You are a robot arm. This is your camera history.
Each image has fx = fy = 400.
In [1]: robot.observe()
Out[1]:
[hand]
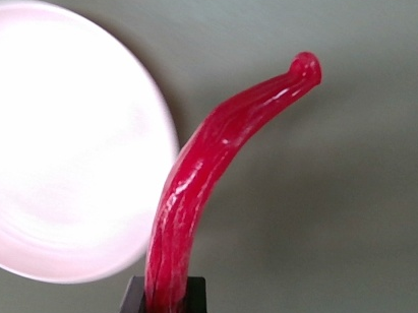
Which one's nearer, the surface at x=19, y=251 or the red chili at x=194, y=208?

red chili at x=194, y=208

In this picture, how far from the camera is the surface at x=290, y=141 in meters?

0.260

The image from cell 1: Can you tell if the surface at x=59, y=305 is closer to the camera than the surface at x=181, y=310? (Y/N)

N

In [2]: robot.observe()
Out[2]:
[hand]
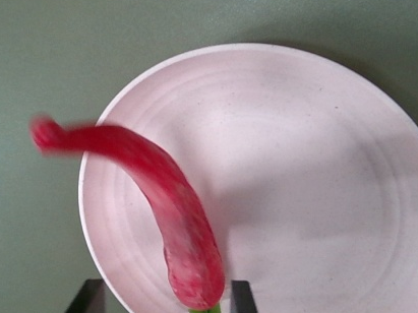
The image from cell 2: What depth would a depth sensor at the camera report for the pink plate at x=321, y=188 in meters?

0.211

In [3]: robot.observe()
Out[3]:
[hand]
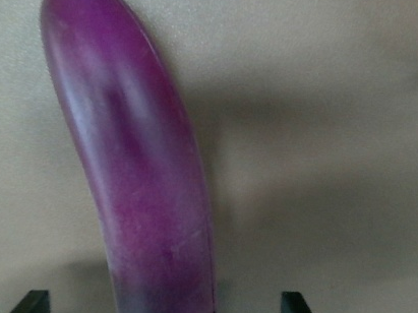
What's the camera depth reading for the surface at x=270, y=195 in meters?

0.166

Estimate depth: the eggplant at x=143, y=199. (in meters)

0.128

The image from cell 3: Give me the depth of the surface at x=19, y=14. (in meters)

0.144

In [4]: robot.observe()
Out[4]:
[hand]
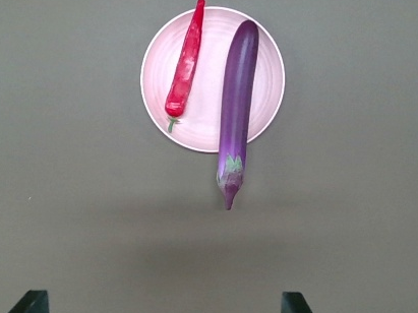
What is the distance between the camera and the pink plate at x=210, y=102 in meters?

0.563

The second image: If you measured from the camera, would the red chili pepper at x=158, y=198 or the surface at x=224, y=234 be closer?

red chili pepper at x=158, y=198

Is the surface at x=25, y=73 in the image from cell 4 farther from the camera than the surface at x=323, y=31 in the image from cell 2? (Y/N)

Y

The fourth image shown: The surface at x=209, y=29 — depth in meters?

0.549

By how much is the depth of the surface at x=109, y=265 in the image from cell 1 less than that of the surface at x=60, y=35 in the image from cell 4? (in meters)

0.272

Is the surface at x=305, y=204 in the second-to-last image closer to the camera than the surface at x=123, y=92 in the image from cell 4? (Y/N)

Y

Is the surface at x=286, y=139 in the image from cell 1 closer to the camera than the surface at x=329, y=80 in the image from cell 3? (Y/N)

N

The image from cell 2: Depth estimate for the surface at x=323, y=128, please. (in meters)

0.199

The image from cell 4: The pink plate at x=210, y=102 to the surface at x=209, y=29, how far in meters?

0.100

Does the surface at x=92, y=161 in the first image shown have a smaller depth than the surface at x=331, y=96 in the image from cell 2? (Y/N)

N

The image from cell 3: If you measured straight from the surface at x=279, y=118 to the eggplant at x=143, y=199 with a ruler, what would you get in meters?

0.064

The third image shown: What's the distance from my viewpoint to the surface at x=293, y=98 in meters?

0.156

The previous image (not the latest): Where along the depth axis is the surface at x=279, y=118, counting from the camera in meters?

0.158

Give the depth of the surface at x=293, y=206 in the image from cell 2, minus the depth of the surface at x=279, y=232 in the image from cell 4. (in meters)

-0.368

